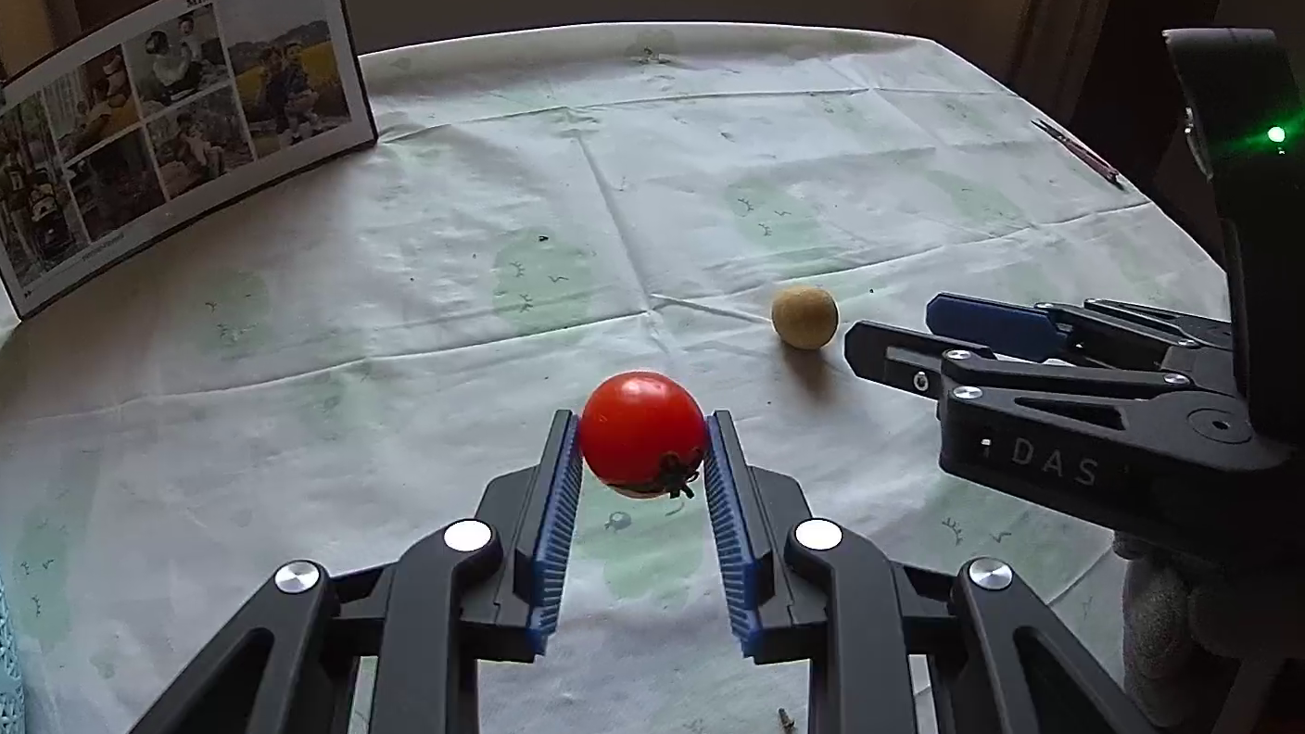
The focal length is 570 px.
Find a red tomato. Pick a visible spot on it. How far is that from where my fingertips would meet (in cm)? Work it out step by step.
Where the fingertips would meet: at (637, 435), depth ≈ 13.1 cm
Red tomato: at (641, 434), depth ≈ 11.0 cm
Ahead = object depth − fingertip depth = 11.0 − 13.1 = -2.1 cm
Right of the fingertips ≈ 0.1 cm
Down from the fingertips ≈ -0.6 cm
Straight-line distance = √(ahead² + right² + down²) = √((-2.1)² + 0.1² + (-0.6)²) = 2.2 cm
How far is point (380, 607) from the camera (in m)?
0.063
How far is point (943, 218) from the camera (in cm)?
29.9
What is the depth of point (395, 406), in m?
0.195
